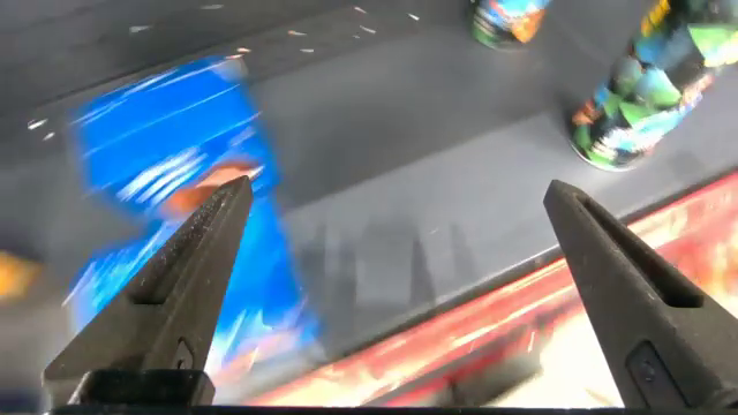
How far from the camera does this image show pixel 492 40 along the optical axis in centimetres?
38.8

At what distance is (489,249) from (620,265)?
0.682 ft

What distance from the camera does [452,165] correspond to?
32.0cm

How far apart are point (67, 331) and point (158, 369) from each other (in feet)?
0.909

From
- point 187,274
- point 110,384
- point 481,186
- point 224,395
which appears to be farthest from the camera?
point 481,186

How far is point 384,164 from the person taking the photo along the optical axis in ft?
1.040

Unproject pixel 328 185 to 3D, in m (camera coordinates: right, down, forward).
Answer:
(-0.033, -0.023, 0.309)

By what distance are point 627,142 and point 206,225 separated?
0.316m

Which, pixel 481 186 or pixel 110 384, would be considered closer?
pixel 110 384

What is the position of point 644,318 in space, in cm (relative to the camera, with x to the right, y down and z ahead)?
(5.9, 2.3, 8.0)

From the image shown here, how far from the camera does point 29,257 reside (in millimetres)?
292

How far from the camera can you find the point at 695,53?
21.4 centimetres

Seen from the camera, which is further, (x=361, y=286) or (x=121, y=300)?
(x=361, y=286)

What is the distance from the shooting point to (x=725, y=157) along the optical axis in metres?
0.329

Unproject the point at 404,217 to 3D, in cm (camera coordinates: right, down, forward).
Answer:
(2.8, 0.3, 29.8)

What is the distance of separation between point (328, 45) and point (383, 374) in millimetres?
308

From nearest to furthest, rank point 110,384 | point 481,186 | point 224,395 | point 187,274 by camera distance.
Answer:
point 110,384, point 187,274, point 224,395, point 481,186

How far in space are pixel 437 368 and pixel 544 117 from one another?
0.807 ft

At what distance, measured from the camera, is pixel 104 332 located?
71 mm

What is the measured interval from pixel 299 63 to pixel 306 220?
17.0cm

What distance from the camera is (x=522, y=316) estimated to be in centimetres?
28.0

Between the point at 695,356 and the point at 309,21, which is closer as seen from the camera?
the point at 695,356

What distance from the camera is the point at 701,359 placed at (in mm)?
66
